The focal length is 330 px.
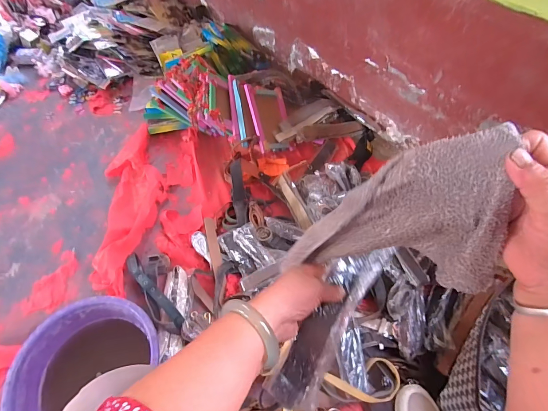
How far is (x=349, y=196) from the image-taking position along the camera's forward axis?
33.4 cm

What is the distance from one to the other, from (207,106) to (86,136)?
1.677 feet

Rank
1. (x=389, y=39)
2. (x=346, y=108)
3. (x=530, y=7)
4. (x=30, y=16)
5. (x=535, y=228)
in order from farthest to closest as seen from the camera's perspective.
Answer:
(x=30, y=16), (x=346, y=108), (x=389, y=39), (x=530, y=7), (x=535, y=228)

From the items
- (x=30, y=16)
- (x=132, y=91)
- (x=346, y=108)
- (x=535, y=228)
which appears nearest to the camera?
(x=535, y=228)

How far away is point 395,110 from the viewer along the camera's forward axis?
1.066 metres

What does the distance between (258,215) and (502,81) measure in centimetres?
67.9

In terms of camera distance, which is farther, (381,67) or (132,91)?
(132,91)

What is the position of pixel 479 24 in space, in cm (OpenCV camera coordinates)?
(47.1, -41.6, 74.4)

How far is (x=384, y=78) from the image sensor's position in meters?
1.018

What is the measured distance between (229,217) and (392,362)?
0.546 metres

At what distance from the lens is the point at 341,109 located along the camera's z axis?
120.2 cm

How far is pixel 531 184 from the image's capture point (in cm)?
22.8

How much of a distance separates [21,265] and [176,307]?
47.8 cm

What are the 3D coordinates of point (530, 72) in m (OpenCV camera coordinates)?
(0.571, -0.295, 0.722)

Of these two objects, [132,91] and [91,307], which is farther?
[132,91]

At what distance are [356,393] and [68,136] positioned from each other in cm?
124.4

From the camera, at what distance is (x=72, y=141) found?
117.5 centimetres

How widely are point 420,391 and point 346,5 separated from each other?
3.417ft

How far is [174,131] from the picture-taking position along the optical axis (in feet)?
3.882

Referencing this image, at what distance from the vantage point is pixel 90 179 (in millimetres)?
1078

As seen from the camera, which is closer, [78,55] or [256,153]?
[256,153]

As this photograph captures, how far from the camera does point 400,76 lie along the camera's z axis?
97.3 centimetres

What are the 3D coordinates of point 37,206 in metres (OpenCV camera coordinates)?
(-0.736, 0.002, 1.009)
